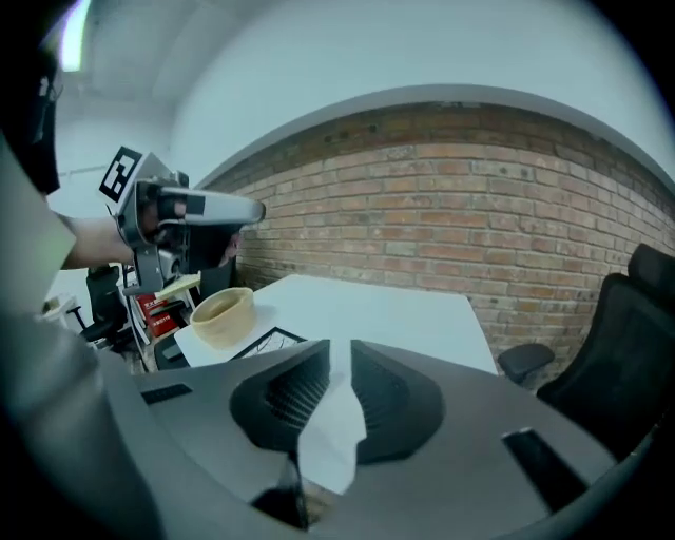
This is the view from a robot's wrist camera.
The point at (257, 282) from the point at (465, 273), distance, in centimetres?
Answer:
116.0 centimetres
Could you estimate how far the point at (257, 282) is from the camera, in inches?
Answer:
40.9 inches
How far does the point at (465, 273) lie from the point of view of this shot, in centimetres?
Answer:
48.4 centimetres
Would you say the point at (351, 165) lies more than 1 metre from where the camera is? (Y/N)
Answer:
N
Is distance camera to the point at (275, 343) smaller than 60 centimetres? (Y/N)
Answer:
Y
